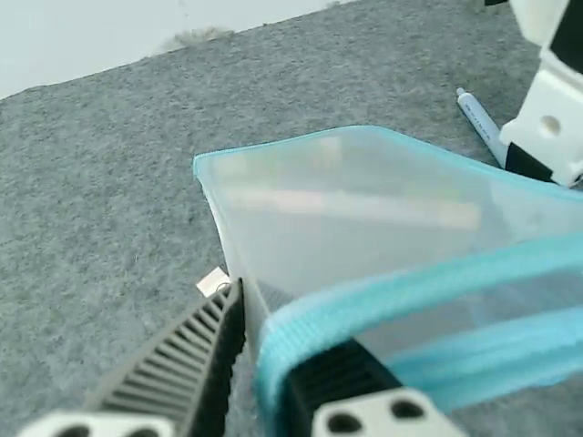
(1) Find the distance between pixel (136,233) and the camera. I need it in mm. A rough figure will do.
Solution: 274 mm.
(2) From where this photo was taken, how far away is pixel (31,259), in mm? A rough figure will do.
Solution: 270 mm.
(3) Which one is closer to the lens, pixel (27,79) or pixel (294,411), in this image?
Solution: Pixel (294,411).
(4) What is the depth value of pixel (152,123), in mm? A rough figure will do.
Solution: 348 mm.
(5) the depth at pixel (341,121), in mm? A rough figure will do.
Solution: 326 mm.
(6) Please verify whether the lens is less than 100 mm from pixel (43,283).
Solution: No.
